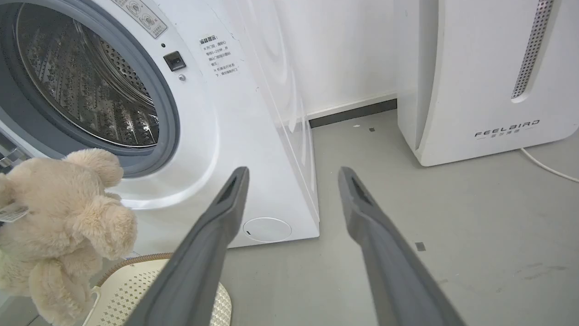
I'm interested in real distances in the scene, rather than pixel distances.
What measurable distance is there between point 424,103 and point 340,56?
34.9cm

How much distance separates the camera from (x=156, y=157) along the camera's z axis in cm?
41.1

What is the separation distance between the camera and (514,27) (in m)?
0.37

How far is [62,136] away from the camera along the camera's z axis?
44.7cm

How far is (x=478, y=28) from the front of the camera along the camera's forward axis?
374 mm

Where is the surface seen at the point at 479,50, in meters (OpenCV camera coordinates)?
(0.348, -0.206, 0.397)

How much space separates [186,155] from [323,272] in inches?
15.28

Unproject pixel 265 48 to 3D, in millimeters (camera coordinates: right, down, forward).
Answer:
(-42, -200, 390)

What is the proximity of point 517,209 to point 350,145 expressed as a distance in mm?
468

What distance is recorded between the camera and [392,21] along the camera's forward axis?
2.192 feet

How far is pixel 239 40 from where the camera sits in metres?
0.27

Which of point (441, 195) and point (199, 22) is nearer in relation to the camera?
point (199, 22)

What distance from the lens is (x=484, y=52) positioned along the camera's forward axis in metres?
0.40

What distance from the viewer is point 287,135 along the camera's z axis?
414mm

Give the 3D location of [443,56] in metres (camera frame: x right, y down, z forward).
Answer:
(0.287, -0.199, 0.411)

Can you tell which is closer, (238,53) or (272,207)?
(238,53)

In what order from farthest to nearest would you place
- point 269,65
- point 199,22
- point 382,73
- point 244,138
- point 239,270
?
point 382,73
point 239,270
point 269,65
point 244,138
point 199,22

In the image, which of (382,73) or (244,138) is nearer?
(244,138)

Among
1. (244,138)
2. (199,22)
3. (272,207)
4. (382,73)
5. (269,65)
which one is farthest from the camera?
(382,73)

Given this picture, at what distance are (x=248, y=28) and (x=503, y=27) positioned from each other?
1.429 feet

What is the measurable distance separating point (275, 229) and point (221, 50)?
1.298 feet

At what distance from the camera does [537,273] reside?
1.256ft

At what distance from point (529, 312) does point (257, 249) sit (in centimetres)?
55.2
